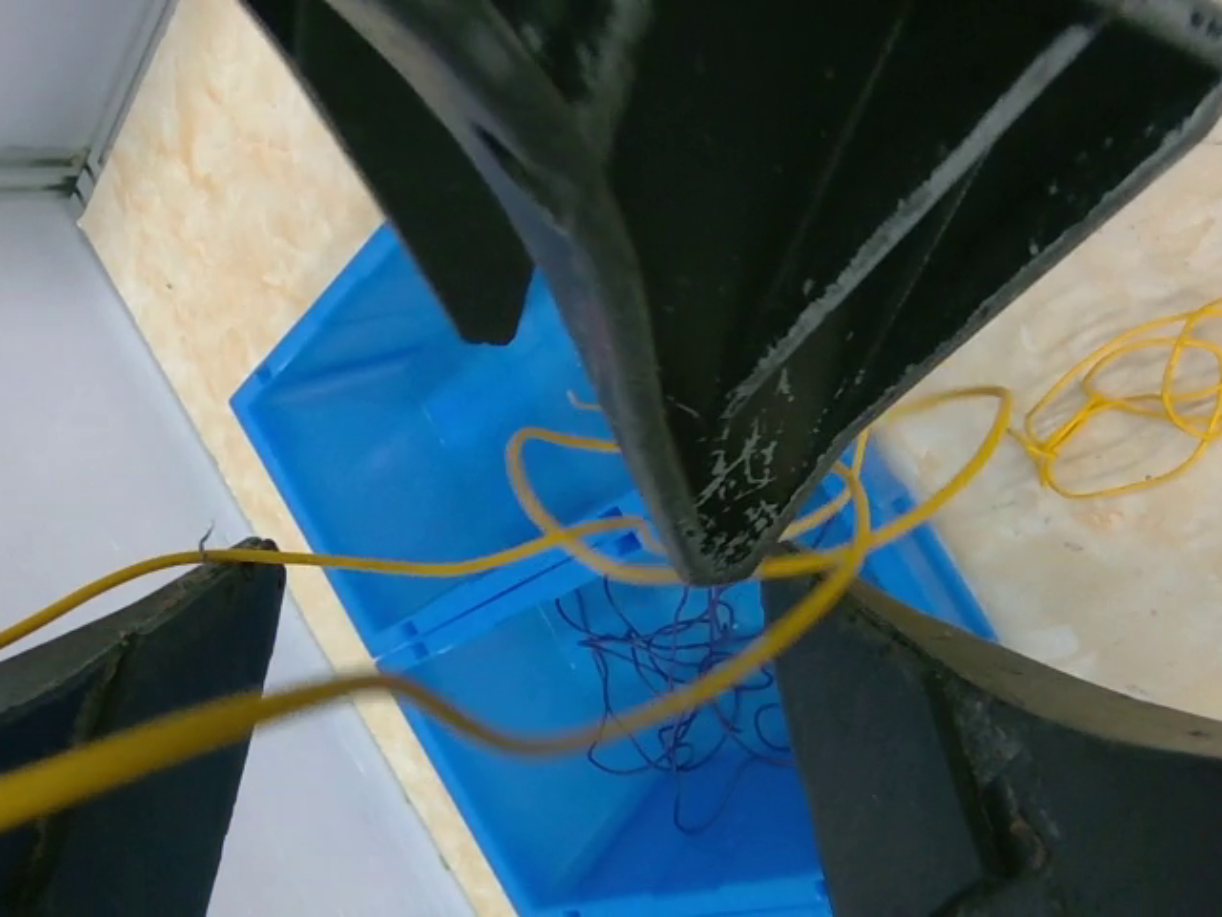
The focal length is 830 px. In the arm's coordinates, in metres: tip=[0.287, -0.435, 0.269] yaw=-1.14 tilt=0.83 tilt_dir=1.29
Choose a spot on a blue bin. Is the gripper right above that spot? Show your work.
Blue bin: pixel (655, 826)
Spot straight below the gripper: (918, 337)
Error right in the picture ≈ -0.062 m
Error up in the picture ≈ -0.237 m
Picture right, in the arm's axes = (cos(yaw), sin(yaw)) = (cos(-1.14), sin(-1.14)) = (0.418, -0.909)
Picture up, in the arm's axes = (-sin(yaw), cos(yaw)) = (0.909, 0.418)
Move = error right * picture right + error up * picture up = -0.062 * (0.418, -0.909) + (-0.237) * (0.909, 0.418) = (-0.241, -0.043) m
Goal = tip + move = (0.287, -0.435) + (-0.241, -0.043) = (0.046, -0.478) m
Length of the move = sqrt((-0.241)^2 + (-0.043)^2) = 0.245 m
Lined up (within 0.02 m)? 0.245 >= 0.02, so no
